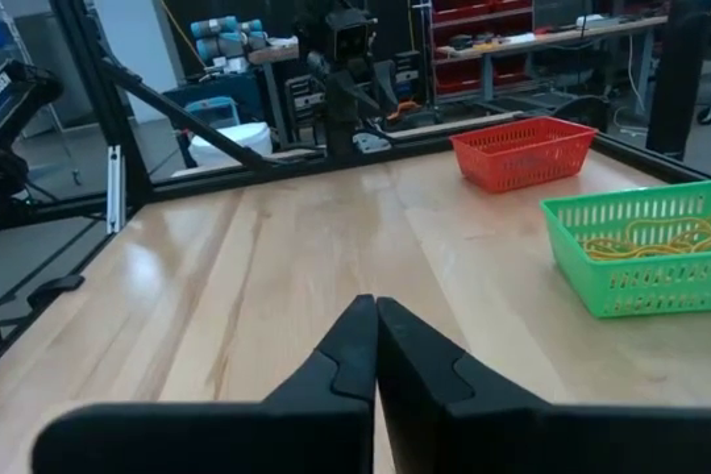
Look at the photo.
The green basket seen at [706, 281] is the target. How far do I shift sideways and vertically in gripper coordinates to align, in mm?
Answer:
Shift 236 mm right and 70 mm down.
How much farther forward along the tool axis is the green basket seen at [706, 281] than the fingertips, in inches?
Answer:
6.3 in from the fingertips.
